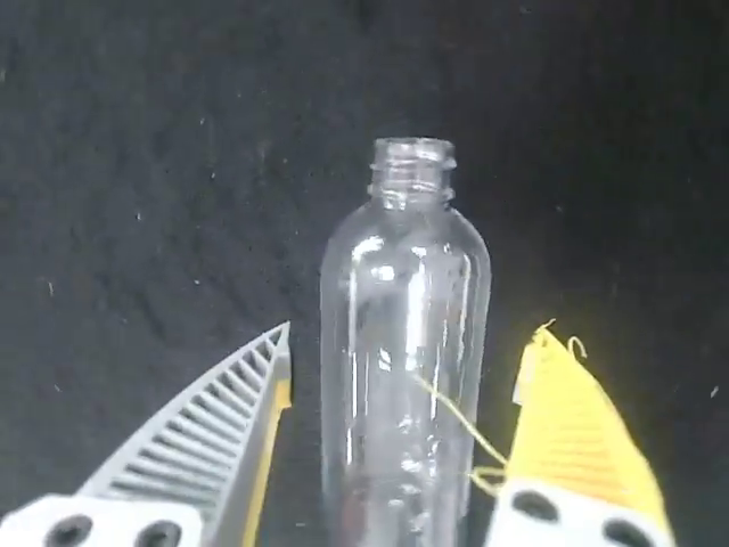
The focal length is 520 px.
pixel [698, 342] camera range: 5.6 in
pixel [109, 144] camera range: 6.2 in
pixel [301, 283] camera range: 6.2 in
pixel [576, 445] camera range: 3.6 in
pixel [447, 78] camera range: 5.3 in
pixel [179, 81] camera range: 5.8 in
